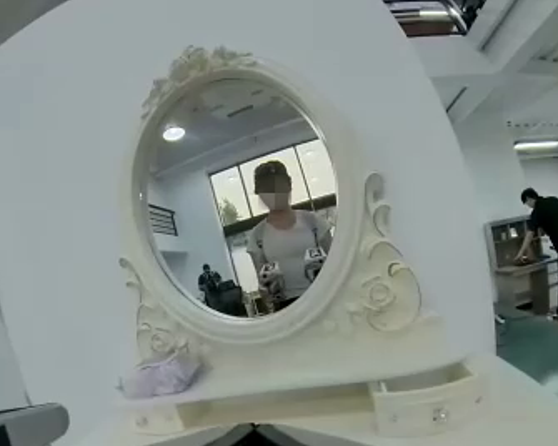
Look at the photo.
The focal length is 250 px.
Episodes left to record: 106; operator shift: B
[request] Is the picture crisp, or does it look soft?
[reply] Somewhat soft and low resolution
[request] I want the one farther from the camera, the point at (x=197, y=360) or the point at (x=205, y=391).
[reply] I think the point at (x=197, y=360).
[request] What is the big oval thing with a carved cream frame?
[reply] It is a mirror on a dressing table.
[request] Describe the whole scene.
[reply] A cream dressing table with an ornate oval mirror stands against a pale wall, with a drawer pulled open on the right. The mirror reflects a person in a dark cap and light top holding devices in front of large windows, with another person farther back. At the right edge, someone in dark clothes is reaching toward a shelf or cabinet.
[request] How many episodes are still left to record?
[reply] 106 episodes
